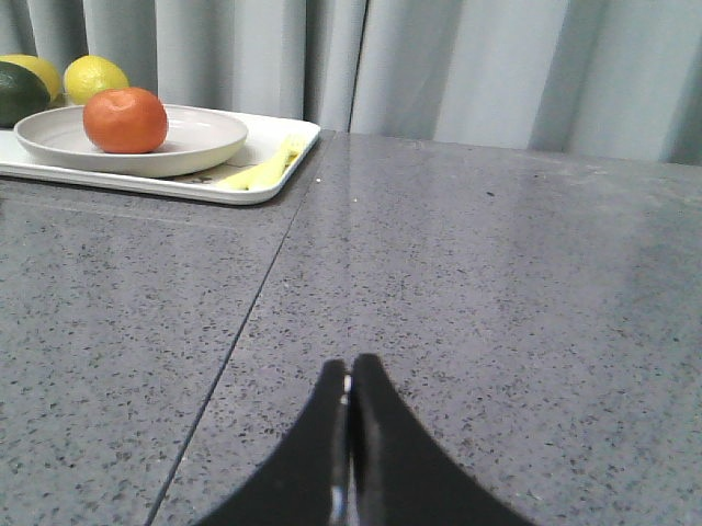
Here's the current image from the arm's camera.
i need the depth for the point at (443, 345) That's 268 mm.
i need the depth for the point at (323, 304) That's 296 mm.
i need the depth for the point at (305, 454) That's 77 mm.
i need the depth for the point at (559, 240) That's 402 mm.
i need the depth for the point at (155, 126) That's 479 mm.
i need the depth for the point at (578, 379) That's 250 mm.
